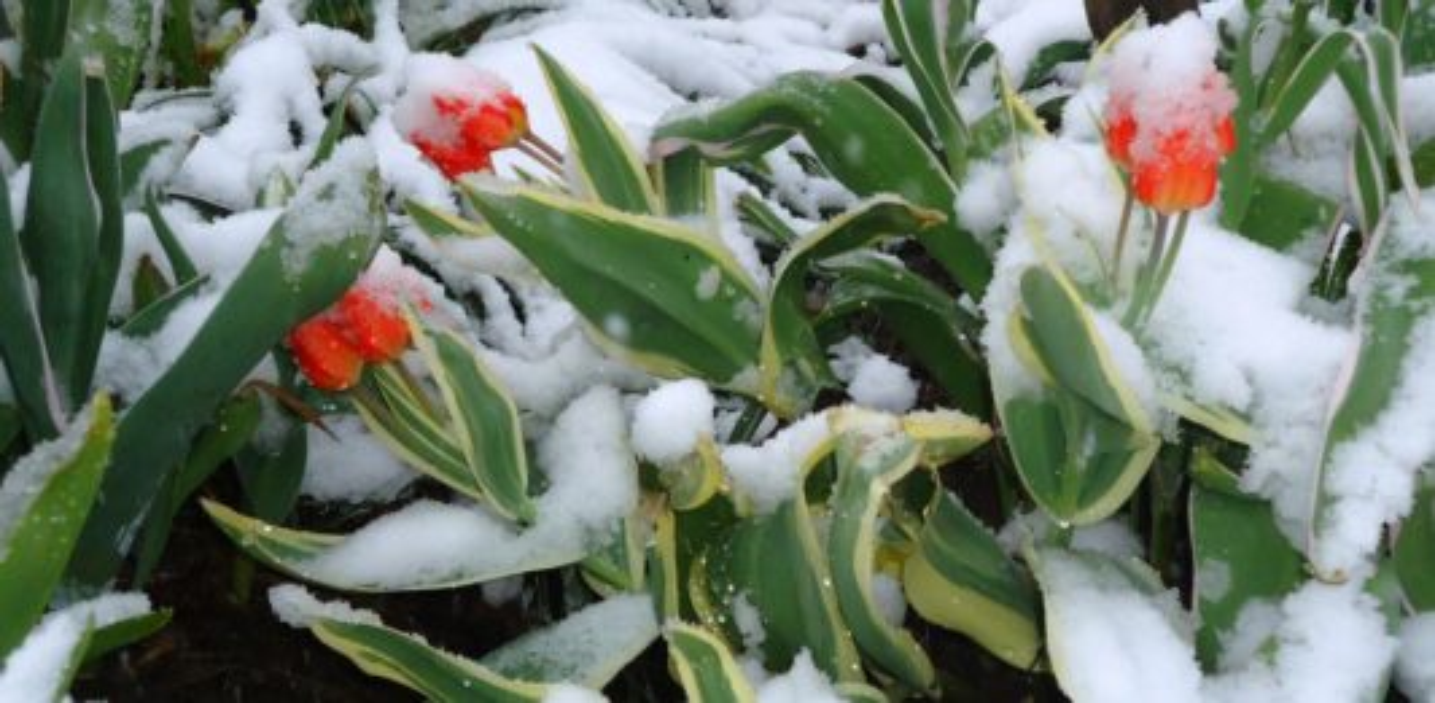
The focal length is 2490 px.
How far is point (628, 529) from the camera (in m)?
1.02
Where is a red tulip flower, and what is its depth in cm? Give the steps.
Location: (459, 114)
Edge pixels: (405, 92), (518, 141)
Apparent span = sqrt((518 - 405)^2 + (141 - 92)^2) = 123 px
Real span: about 5.2 cm
Depth = focal length * real span / apparent span = 2490 * 5.2 / 123 = 105.3 cm
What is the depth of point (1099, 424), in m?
0.96
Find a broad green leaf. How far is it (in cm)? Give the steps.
Location: (232, 346)
Edge pixels: (71, 577), (362, 146)
Apparent span = sqrt((362 - 71)^2 + (577 - 146)^2) = 520 px
Real span: about 21.4 cm
Depth = focal length * real span / apparent span = 2490 * 21.4 / 520 = 102.5 cm
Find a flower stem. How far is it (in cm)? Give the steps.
Location: (1167, 268)
Edge pixels: (1142, 324), (1188, 211)
Apparent span = sqrt((1188 - 1142)^2 + (324 - 211)^2) = 122 px
Real span: about 4.7 cm
Depth = focal length * real span / apparent span = 2490 * 4.7 / 122 = 95.9 cm
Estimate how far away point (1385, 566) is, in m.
0.97
